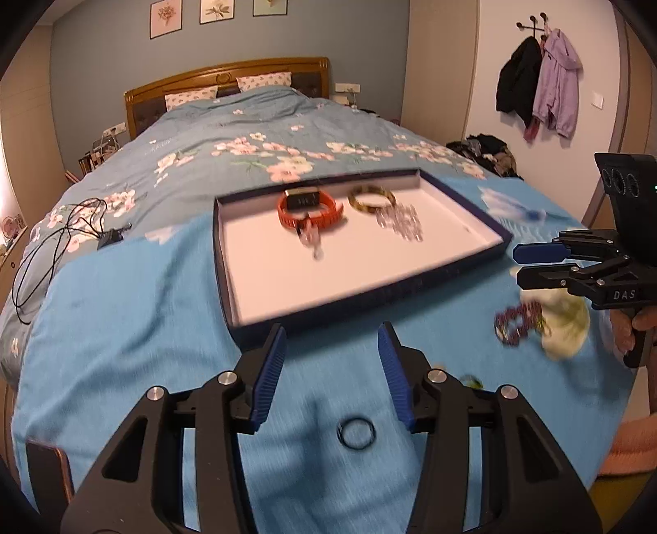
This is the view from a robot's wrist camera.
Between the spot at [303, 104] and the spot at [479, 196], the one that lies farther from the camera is the spot at [303, 104].
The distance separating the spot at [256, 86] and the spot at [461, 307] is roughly 204.8 cm.
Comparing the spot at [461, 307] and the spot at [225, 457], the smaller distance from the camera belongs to the spot at [225, 457].
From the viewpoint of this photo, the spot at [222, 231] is 26.1 cm away.
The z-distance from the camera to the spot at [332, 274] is 22.2 cm.
